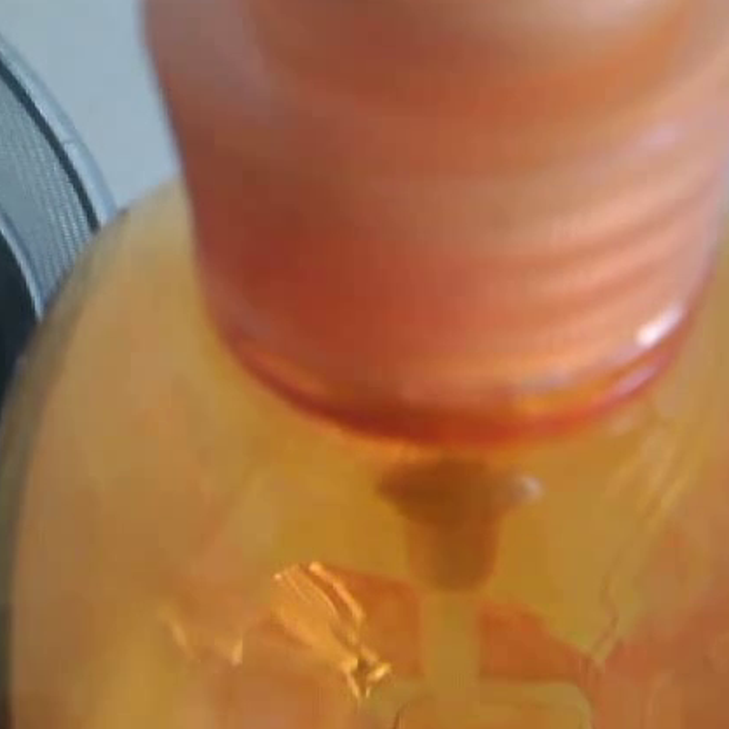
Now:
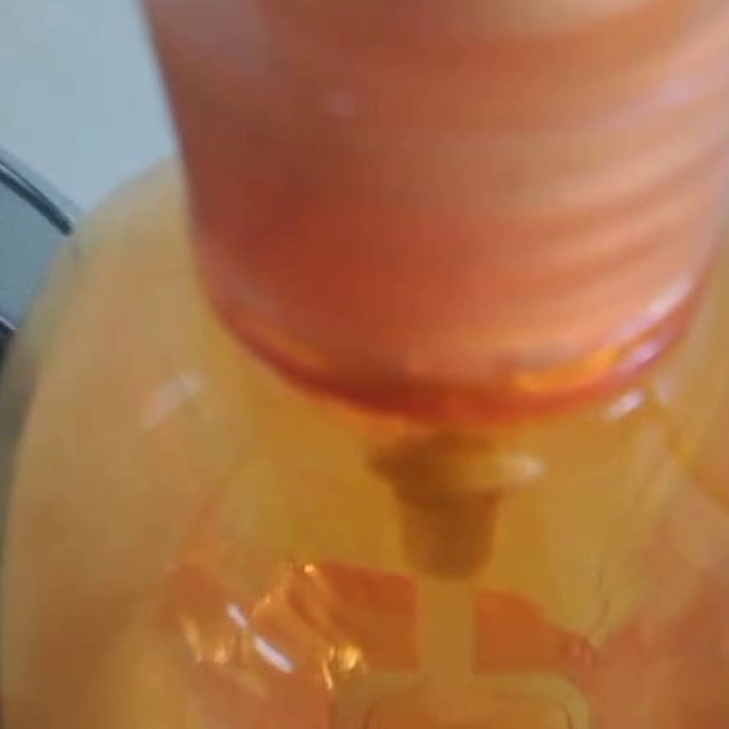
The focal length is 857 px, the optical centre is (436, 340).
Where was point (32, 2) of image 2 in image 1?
out of view
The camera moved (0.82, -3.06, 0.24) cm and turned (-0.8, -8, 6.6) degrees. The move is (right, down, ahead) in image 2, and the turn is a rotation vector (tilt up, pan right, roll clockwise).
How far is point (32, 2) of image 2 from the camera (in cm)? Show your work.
Same point in image 1: out of view, so can't triangulate
Depth by eye ≈ 34.9 cm
